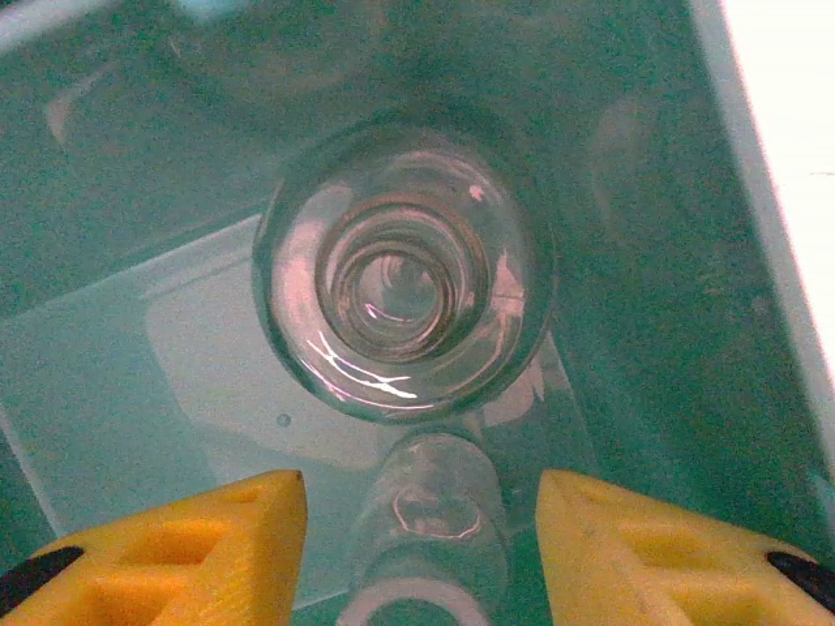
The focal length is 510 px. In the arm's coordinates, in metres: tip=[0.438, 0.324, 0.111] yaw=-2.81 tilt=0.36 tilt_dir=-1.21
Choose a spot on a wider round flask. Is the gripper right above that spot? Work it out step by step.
Wider round flask: at (406, 288)
Going straight down, the gripper lands at: (422, 426)
Offset right in the image: about -0.003 m
Offset up in the image: about 0.037 m
Image right, in the arm's axes = (cos(yaw), sin(yaw)) = (cos(-2.81), sin(-2.81)) = (-0.946, -0.326)
Image up, in the arm's axes = (-sin(yaw), cos(yaw)) = (0.326, -0.946)
Move = offset right * image right + offset up * image up = -0.003 * (-0.946, -0.326) + 0.037 * (0.326, -0.946) = (0.015, -0.034) m
New position = tip + move = (0.438, 0.324) + (0.015, -0.034) = (0.453, 0.290) m
Length of the move = sqrt(0.015^2 + (-0.034)^2) = 0.037 m
Lined up (within 0.02 m)? 0.037 >= 0.02, so no
